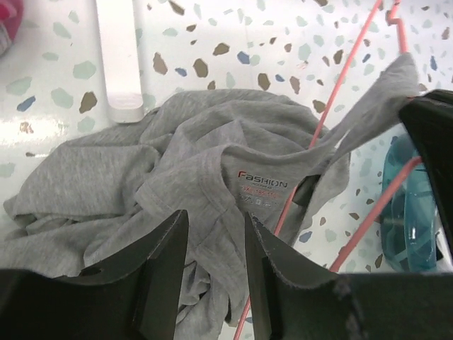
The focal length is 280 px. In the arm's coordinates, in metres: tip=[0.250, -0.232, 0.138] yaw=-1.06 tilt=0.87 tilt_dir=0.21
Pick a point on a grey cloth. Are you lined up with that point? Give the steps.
Grey cloth: pixel (217, 155)
Going straight down, the gripper lands at: (196, 206)
Error right in the image ≈ 0.010 m
Error up in the image ≈ 0.034 m
Image right, in the arm's axes = (cos(yaw), sin(yaw)) = (cos(-1.06), sin(-1.06)) = (0.489, -0.872)
Image up, in the arm's axes = (-sin(yaw), cos(yaw)) = (0.872, 0.489)
Move = error right × image right + error up × image up = 0.010 × (0.489, -0.872) + 0.034 × (0.872, 0.489) = (0.035, 0.008) m
Target = tip + move = (0.250, -0.232) + (0.035, 0.008) = (0.285, -0.224) m
Length of the move = √(0.035² + 0.008²) = 0.036 m
Lined up (within 0.02 m)? 0.036 ≥ 0.02, so no
